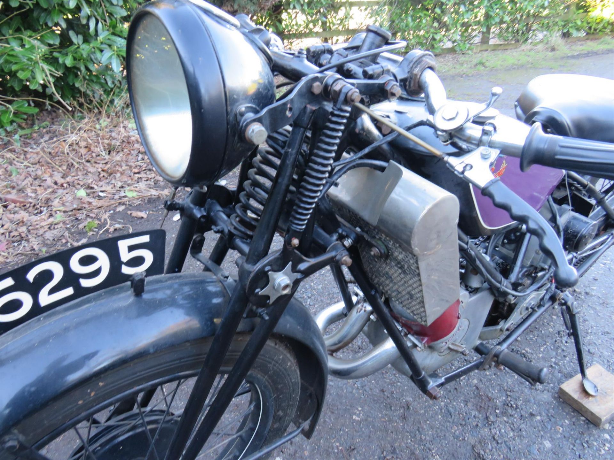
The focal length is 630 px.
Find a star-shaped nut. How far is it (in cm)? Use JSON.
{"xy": [279, 283], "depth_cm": 86.5}
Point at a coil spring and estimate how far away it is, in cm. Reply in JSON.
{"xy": [318, 167], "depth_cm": 83.2}
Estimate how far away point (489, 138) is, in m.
0.84
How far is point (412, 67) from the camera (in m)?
0.89
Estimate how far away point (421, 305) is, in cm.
97.6
